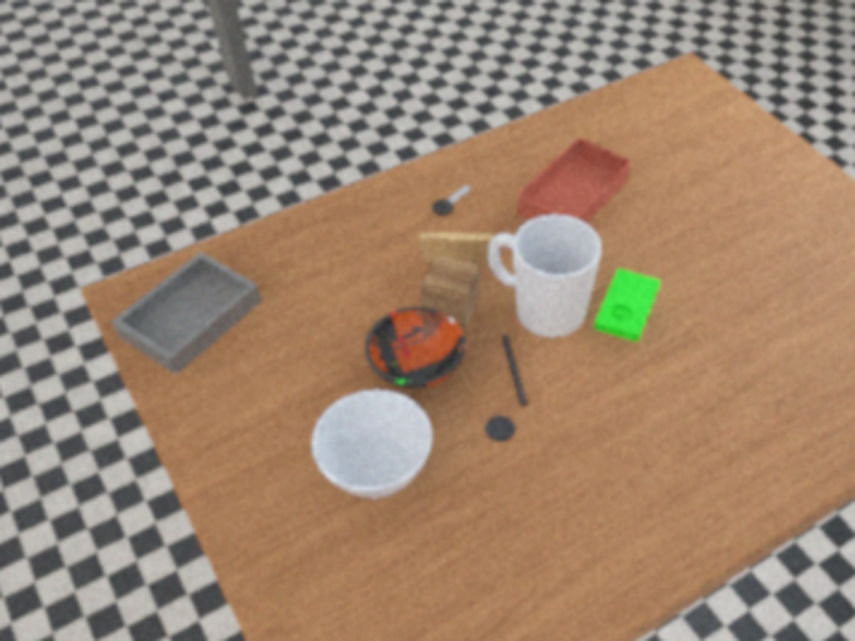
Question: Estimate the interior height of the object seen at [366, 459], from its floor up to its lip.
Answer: approximately 4.0 cm

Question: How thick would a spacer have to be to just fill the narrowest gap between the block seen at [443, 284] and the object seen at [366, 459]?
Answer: approximately 11.8 cm

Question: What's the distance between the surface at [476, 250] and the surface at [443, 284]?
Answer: approximately 7.8 cm

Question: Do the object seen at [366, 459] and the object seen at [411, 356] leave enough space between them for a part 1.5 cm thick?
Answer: yes

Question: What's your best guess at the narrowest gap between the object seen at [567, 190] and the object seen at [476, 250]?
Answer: approximately 6.4 cm

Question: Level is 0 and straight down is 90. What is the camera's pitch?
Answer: approximately 49 deg

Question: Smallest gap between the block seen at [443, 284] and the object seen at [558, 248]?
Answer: approximately 1.0 cm

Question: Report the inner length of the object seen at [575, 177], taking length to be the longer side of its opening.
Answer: approximately 11.1 cm

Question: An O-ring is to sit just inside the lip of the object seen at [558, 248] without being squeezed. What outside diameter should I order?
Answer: approximately 6.9 cm

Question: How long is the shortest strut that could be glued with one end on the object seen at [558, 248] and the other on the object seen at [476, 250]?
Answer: approximately 3.0 cm

